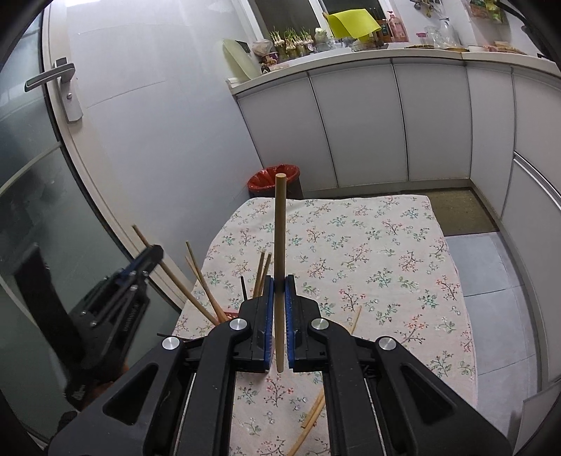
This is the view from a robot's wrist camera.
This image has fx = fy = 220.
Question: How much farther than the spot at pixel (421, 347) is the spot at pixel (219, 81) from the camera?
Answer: Approx. 23.1 in

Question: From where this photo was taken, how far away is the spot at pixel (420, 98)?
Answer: Approx. 27.2 in

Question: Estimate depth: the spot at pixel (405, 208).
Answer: Approx. 19.7 in

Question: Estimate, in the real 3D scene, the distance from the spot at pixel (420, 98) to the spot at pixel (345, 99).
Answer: Approx. 14.4 in

